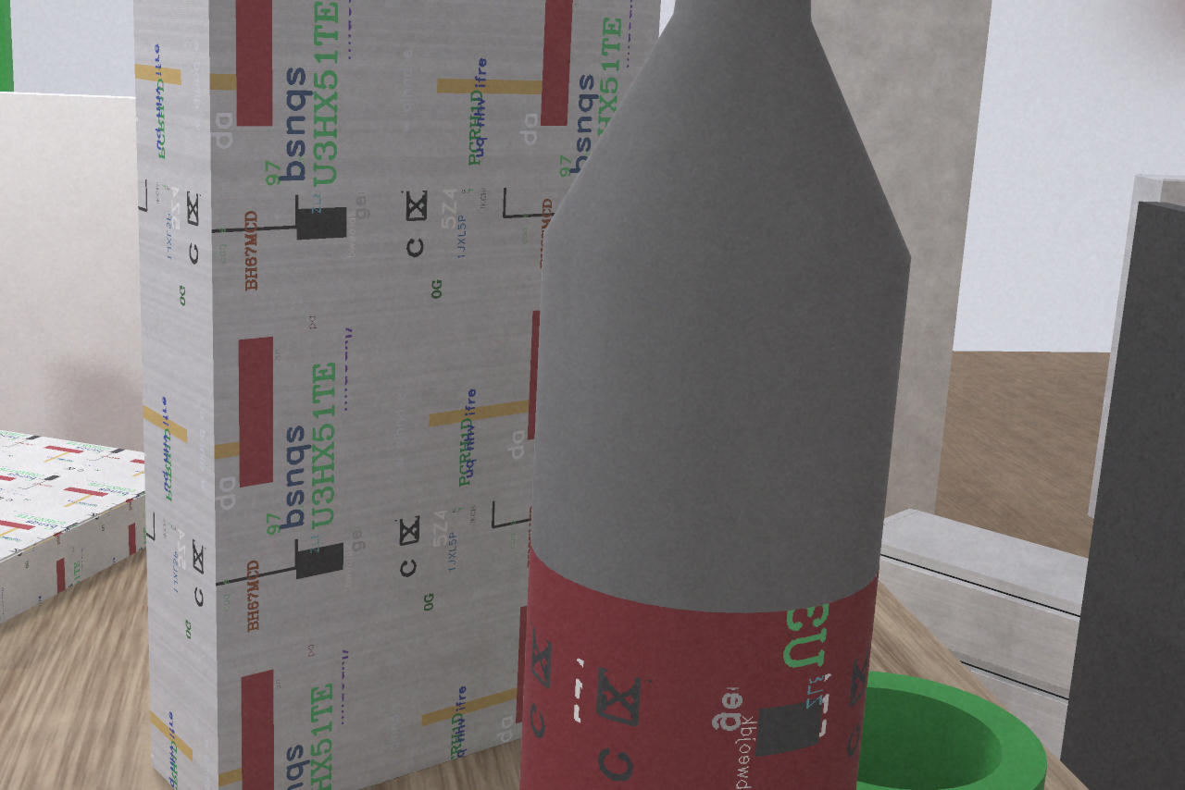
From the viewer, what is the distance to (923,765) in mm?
550

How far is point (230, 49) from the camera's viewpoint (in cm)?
45.5

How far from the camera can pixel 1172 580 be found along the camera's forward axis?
0.98 m

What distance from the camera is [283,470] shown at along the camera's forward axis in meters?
0.50

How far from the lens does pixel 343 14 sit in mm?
477

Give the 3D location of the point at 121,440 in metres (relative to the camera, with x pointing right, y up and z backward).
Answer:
(-0.387, -0.038, -1.214)

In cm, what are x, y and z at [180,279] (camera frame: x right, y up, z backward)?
(-13.6, 3.8, -48.8)

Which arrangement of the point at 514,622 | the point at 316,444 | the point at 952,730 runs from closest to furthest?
the point at 316,444 → the point at 952,730 → the point at 514,622

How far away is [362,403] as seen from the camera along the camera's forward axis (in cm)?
51.4

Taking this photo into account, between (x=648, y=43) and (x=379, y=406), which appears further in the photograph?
(x=648, y=43)

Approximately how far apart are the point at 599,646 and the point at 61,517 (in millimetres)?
474

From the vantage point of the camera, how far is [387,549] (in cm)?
53.5

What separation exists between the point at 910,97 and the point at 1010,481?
1.44 meters

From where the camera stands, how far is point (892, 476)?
3178mm

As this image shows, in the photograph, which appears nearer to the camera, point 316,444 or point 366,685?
point 316,444

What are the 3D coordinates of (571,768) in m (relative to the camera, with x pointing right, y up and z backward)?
(-0.005, -0.090, -0.356)

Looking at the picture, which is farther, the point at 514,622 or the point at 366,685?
the point at 514,622

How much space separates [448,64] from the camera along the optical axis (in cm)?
50.6

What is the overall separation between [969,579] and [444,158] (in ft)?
4.62

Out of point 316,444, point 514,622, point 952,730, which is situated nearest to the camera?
point 316,444

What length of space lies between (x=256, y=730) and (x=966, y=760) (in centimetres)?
25.4

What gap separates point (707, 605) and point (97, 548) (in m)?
0.50

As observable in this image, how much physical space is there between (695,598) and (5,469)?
585mm
